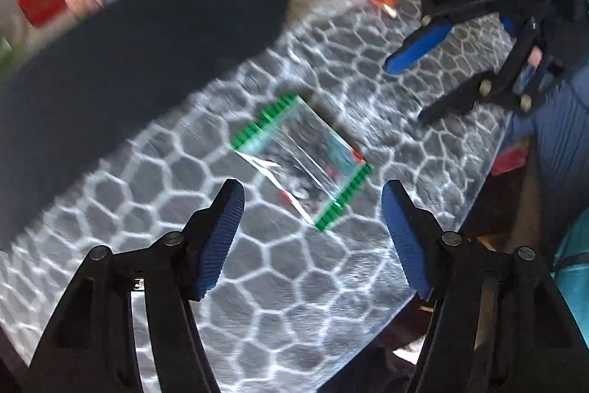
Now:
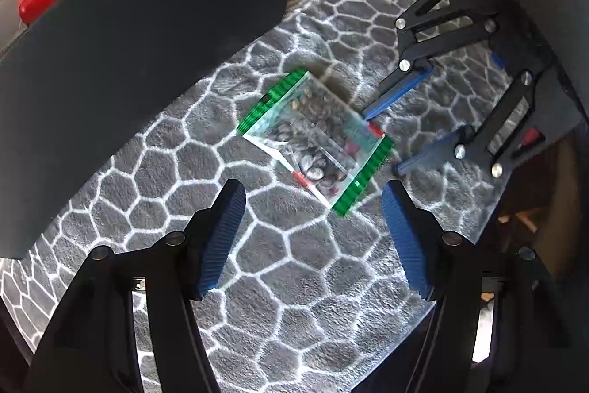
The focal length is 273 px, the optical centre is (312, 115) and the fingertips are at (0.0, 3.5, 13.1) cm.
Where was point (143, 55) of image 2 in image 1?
[143, 71]
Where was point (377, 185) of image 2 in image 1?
[350, 207]
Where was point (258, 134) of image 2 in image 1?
[249, 152]
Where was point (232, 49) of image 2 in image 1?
[225, 65]
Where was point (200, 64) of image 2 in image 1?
[194, 78]
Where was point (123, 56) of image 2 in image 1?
[124, 72]
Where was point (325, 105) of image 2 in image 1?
[313, 130]
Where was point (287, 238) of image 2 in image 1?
[266, 250]
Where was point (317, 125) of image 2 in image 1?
[304, 149]
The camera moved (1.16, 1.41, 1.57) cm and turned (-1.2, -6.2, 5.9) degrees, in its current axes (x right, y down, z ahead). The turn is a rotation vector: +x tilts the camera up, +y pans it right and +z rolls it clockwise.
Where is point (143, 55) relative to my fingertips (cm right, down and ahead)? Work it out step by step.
In image 1: (143, 71)
Lens distortion: too large to triangulate
Estimated depth: about 13.0 cm
Right of the camera: about -9.6 cm
Down from the camera: about -3.4 cm
From the fingertips = (right, down, depth) - fingertips = (-9.6, -3.4, 13.0) - (0.0, 3.5, 13.1) = (-9.6, -6.9, -0.1) cm
If I closed now, would that point be between the fingertips? no
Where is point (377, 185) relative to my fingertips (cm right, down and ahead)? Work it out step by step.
In image 1: (350, 207)
Lens distortion: too large to triangulate
Estimated depth: about 17.5 cm
Right of the camera: about 4.3 cm
Down from the camera: about 4.7 cm
From the fingertips = (right, down, depth) - fingertips = (4.3, 4.7, 17.5) - (0.0, 3.5, 13.1) = (4.3, 1.2, 4.4) cm
If I closed now, would that point be between the fingertips? no
